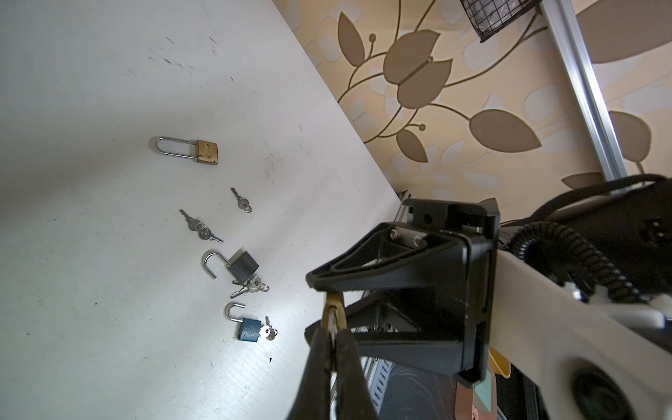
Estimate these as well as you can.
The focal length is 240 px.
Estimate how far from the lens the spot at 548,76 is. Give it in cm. 44.9 cm
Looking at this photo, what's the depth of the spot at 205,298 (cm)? 28.8 cm
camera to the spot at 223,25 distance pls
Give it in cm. 42.0 cm
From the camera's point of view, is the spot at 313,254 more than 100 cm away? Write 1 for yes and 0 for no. 0
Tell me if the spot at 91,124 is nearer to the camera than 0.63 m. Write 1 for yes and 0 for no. 1
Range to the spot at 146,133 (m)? 0.294 m
